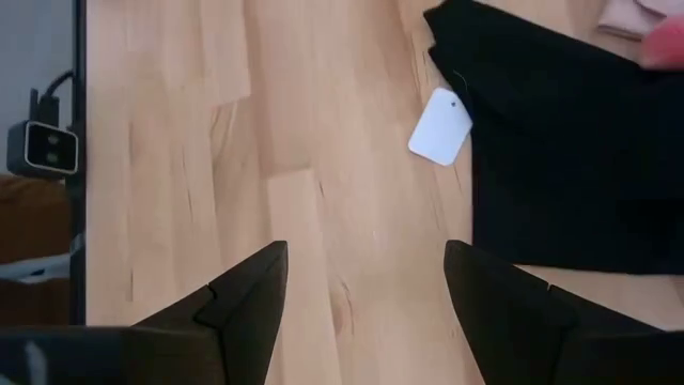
### When you look at this picture and think about how far things are from the camera, which would you say is nearer, the point at (86,58) or the white scrap at (440,126)?
the white scrap at (440,126)

### The point at (104,46) or the point at (115,293): which one is farther away from the camera?
the point at (104,46)

### Next, the distance between the white scrap at (440,126) and the point at (544,252).
~4.3 in

### How far is the point at (112,232) to the point at (115,293)?
~2.3 in

### Depth reading at the point at (544,252)?
~8.8 in

### Give me the range from the camera to the point at (246,83).
~12.4 in

